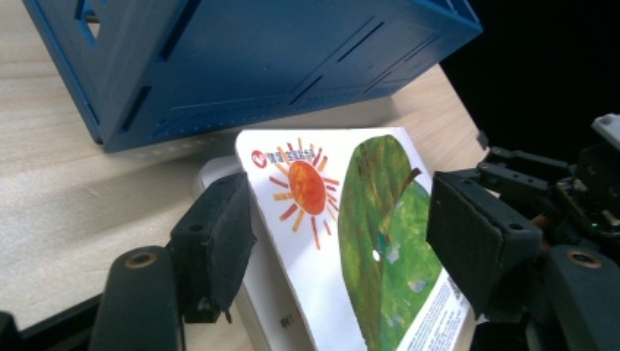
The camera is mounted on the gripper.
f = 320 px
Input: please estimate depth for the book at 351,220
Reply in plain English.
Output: The photo places the book at 351,220 at a depth of 155 millimetres.
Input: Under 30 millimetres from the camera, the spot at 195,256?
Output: no
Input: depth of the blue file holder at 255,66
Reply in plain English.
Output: Looking through the camera, the blue file holder at 255,66 is about 107 millimetres away.
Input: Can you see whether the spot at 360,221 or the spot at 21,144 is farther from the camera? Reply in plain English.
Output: Of the spot at 360,221 and the spot at 21,144, the camera is farther from the spot at 360,221.
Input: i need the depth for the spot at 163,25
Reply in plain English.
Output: The scene depth at the spot at 163,25 is 70 millimetres.
